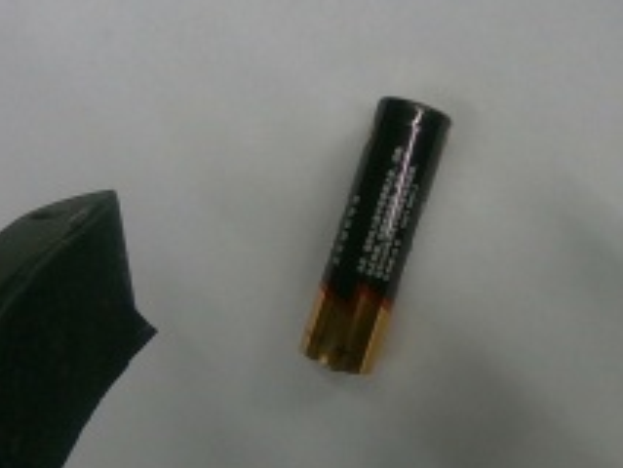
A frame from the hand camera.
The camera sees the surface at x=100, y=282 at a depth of 0.08 metres.
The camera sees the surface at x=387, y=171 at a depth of 0.11 metres.
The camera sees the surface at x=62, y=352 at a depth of 0.08 metres.
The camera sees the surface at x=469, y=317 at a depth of 0.12 metres.
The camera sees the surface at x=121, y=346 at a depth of 0.09 metres.
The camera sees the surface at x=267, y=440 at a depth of 0.13 metres.
